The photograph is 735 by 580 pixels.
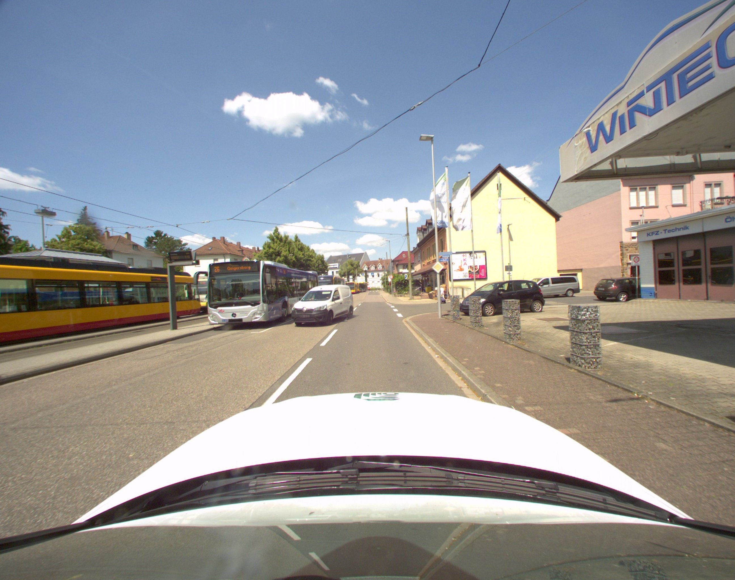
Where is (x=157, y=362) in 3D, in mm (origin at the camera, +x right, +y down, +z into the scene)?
(-4917, 1684, 6279)

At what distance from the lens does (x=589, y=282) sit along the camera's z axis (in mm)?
32373

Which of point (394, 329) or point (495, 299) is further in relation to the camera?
point (495, 299)

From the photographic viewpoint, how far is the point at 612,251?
1144 inches

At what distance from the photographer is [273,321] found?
1452 centimetres

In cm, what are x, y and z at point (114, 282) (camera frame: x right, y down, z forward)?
(-1540, -32, 1639)

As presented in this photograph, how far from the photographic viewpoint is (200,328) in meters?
11.6

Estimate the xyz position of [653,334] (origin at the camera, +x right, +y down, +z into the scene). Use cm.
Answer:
(658, 107, 644)

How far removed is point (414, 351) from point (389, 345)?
1.01 m

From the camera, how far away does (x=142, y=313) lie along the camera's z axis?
15.6 meters

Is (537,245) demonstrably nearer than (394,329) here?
No

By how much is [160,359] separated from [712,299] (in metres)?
21.4

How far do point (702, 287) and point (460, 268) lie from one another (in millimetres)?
16175

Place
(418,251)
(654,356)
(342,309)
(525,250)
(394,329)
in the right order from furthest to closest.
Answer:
(418,251) → (525,250) → (342,309) → (394,329) → (654,356)

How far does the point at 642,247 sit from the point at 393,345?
17199 millimetres

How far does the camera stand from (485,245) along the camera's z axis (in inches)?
1084

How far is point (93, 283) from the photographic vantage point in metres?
15.3

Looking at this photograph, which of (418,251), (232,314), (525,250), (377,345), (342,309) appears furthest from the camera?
(418,251)

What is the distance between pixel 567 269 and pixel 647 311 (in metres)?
25.4

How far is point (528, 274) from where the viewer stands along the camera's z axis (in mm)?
27658

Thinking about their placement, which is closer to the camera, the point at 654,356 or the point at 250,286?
the point at 654,356

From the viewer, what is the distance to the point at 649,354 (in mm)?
4867

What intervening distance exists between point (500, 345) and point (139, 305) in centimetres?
1839
